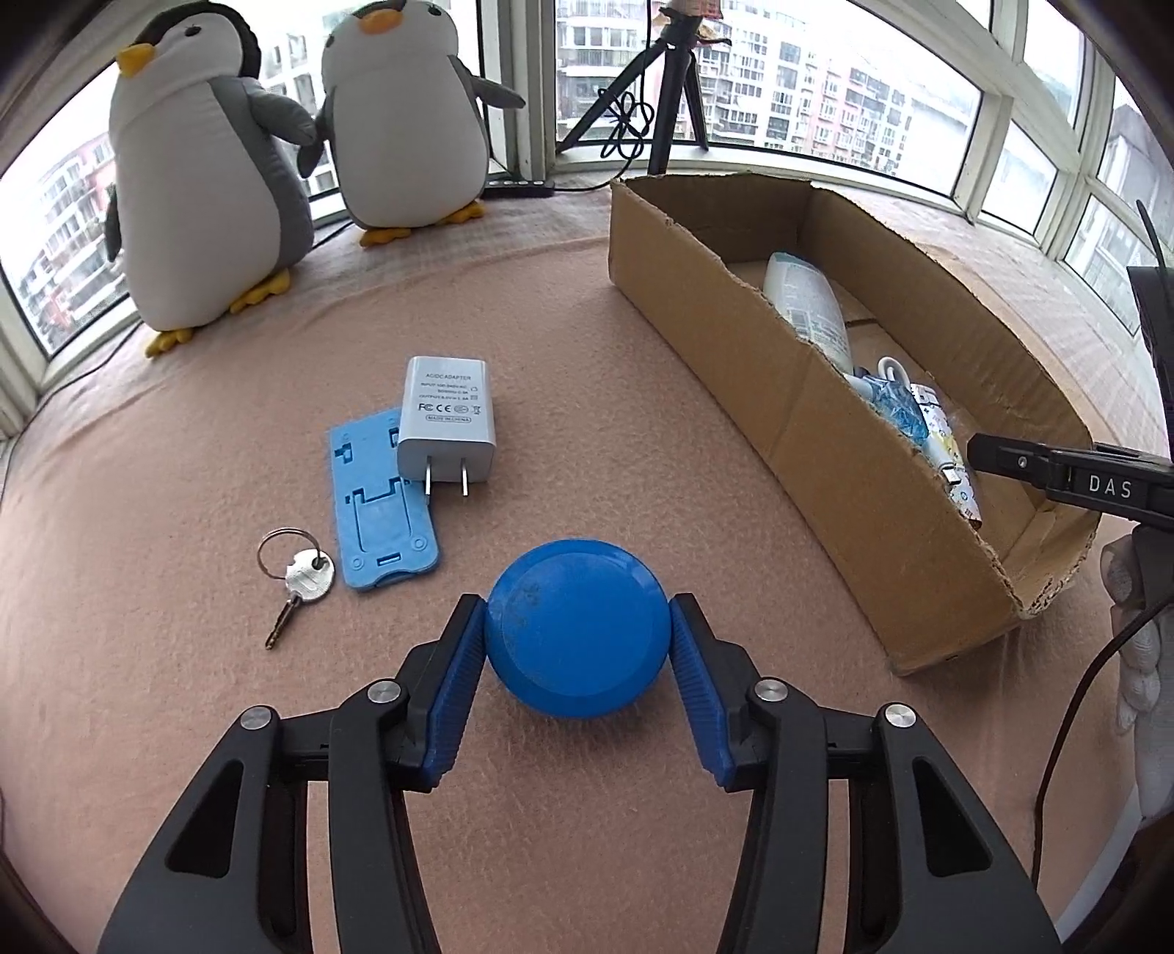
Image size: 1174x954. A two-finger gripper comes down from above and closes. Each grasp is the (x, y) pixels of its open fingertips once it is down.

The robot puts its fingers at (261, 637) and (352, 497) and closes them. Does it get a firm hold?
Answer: Yes

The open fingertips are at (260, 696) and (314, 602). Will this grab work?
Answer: No

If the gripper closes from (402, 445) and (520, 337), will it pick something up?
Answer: No

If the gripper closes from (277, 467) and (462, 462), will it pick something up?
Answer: No

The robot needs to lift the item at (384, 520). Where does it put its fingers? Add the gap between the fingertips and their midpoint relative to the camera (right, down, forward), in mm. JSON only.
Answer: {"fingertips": [[315, 445], [517, 444]], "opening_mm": 88, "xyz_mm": [-66, -16, 166]}

